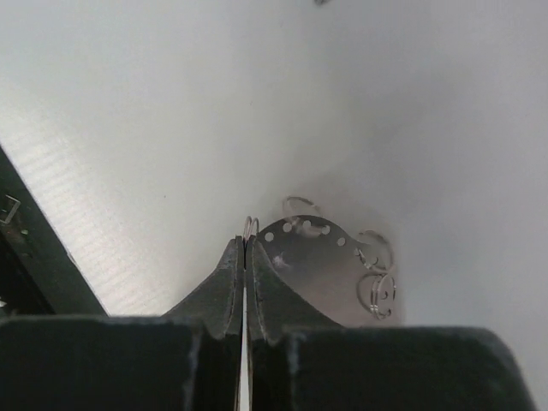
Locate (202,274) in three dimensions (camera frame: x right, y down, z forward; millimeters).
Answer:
(-35, 34, 178)

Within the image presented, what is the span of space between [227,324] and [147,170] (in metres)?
0.117

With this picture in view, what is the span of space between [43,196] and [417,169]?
18.2 centimetres

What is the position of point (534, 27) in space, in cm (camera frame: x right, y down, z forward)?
(13.4, -9.2, 19.8)

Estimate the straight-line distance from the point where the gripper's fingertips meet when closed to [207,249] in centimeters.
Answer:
3.5

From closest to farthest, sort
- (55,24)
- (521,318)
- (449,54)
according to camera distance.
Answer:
(55,24) → (449,54) → (521,318)

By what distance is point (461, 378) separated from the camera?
0.102ft

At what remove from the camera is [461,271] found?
0.668 feet

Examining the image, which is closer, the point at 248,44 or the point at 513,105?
the point at 248,44

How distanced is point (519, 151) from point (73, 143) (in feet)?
0.739

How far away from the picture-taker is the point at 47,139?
15.9cm

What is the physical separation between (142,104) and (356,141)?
10.4 centimetres

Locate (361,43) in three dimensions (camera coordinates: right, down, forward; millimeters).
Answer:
(42, -79, 182)

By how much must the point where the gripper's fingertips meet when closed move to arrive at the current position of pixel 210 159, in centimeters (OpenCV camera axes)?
(-1.8, -3.9, 2.4)

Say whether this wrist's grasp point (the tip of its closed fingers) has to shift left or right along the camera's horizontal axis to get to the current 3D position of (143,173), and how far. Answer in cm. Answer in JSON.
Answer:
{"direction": "left", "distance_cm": 4.9}

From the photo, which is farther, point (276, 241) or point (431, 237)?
point (431, 237)

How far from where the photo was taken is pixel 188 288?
177 mm

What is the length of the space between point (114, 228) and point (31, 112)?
0.063m

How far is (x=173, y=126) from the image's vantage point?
16.9 centimetres

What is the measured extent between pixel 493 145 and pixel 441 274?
0.238ft

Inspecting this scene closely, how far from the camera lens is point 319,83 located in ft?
0.589

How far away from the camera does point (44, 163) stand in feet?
0.525

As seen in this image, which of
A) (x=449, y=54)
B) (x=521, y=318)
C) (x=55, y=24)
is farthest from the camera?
(x=521, y=318)

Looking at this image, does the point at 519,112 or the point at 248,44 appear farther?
the point at 519,112

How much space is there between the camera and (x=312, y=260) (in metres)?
0.179

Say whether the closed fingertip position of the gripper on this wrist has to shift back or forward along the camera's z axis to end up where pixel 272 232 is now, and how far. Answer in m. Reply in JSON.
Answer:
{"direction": "forward", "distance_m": 0.025}

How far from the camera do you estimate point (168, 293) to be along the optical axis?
0.176 m
